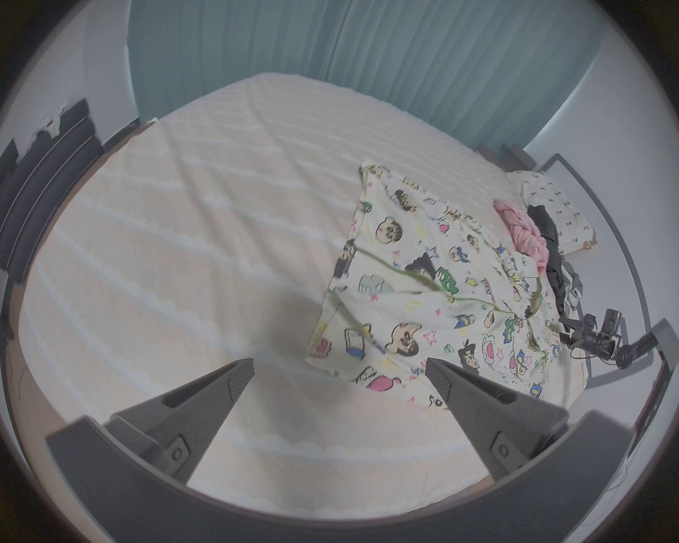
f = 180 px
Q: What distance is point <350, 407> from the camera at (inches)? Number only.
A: 5.8
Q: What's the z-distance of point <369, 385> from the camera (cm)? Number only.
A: 16.1
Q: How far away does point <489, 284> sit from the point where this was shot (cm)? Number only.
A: 28.5
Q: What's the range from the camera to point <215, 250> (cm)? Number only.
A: 18.0
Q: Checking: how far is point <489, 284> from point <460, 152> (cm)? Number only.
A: 81.1
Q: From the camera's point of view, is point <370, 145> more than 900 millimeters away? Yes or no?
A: No.
